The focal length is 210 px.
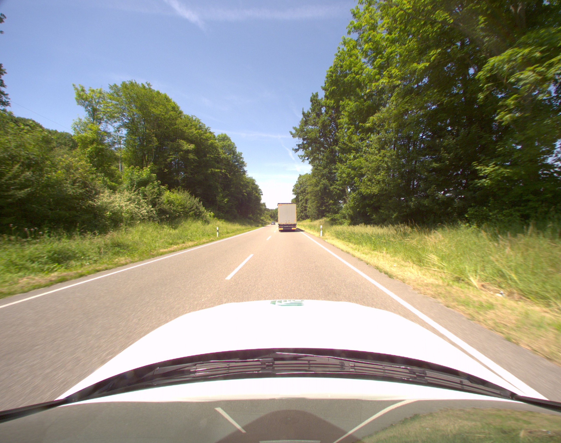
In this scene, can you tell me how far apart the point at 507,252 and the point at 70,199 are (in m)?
20.0

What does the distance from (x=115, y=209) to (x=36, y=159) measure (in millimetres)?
6535

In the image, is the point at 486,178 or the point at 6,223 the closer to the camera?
the point at 486,178

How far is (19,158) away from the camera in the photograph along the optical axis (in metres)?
10.2

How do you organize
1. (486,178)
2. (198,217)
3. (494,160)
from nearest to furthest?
(494,160) → (486,178) → (198,217)

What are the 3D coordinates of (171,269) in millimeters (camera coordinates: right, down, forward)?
(-3725, 1599, 6923)

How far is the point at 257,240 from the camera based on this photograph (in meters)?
17.1

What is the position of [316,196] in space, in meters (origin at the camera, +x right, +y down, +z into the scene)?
(8.12, -6.03, 53.66)

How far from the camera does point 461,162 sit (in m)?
10.0

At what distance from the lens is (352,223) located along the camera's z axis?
2224 centimetres

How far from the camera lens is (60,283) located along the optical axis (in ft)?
18.0

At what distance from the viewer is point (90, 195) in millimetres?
14055

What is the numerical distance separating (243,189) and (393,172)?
62.5 m

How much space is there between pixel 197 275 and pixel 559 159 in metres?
14.2

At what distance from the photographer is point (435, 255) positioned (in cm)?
695

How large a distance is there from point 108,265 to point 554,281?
12.1 metres

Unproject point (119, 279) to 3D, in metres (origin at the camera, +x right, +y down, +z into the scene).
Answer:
(-4.59, 1.63, 5.84)

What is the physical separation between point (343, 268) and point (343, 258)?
1772 millimetres

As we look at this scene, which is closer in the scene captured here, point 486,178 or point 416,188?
point 486,178

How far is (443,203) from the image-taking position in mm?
11518

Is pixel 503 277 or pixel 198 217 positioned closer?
pixel 503 277

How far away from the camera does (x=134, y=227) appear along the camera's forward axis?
15338mm

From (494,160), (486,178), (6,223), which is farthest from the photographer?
(6,223)
